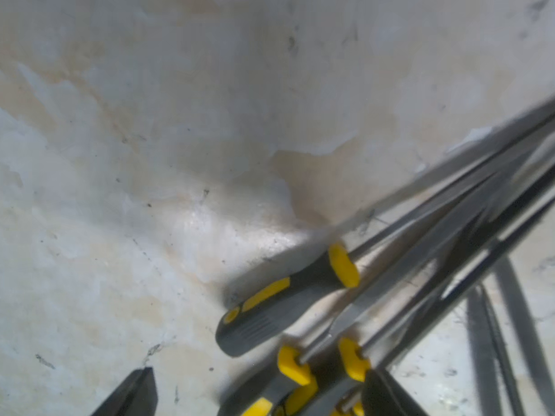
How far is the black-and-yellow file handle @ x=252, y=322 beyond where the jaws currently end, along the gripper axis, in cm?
2.4 centimeters
